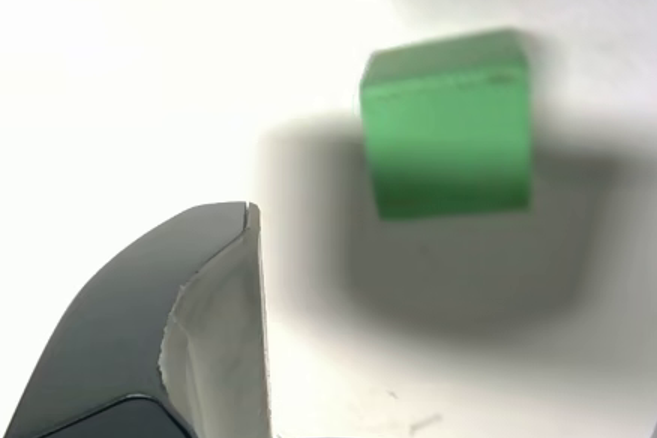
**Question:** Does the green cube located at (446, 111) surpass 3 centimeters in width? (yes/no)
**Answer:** Yes

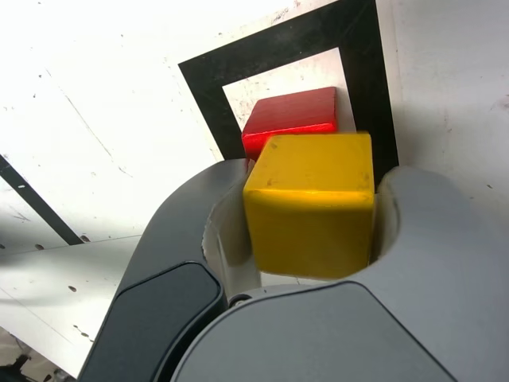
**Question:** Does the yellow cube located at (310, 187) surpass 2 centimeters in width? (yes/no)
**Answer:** Yes

